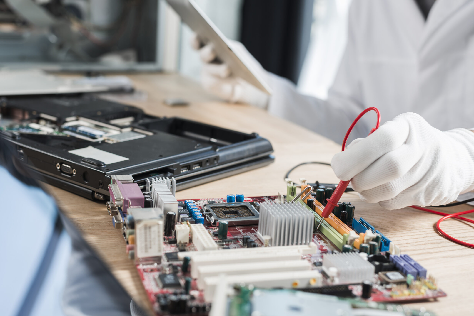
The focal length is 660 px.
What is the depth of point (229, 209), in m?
0.446
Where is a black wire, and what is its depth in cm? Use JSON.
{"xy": [302, 164], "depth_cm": 58.3}
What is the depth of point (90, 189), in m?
0.468
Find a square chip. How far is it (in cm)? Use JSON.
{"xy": [232, 213], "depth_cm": 44.1}
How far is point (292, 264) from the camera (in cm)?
36.4
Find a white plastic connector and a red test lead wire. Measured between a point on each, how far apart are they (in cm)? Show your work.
White plastic connector: pixel (257, 250), depth: about 38.1 cm
Red test lead wire: pixel (345, 183), depth: about 42.9 cm
Difference in the image plane: about 6.9 cm
Depth difference = 42.9 - 38.1 = 4.8 cm
Distance = sqrt(difference in the image plane^2 + depth difference^2) = sqrt(6.9^2 + 4.8^2) = 8.4 cm
